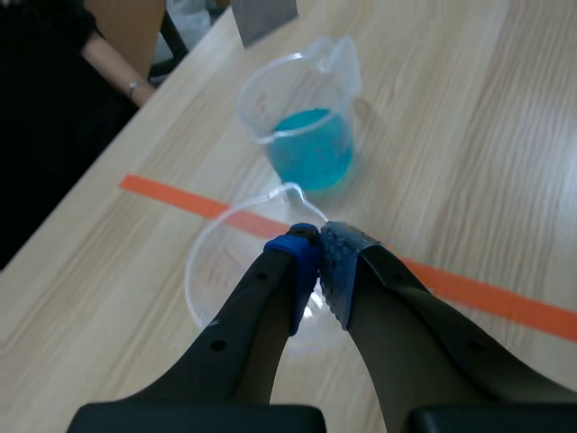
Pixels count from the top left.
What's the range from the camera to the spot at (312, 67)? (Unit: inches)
That's 11.8 inches.
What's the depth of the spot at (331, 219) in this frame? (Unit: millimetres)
Approximately 307 millimetres.
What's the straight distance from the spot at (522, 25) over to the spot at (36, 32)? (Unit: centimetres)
Approximately 66.9 centimetres.
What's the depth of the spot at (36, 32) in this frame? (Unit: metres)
Roughly 0.545 metres from the viewpoint.
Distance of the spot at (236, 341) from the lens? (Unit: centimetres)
Estimated at 6.9 centimetres.
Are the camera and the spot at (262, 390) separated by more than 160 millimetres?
no
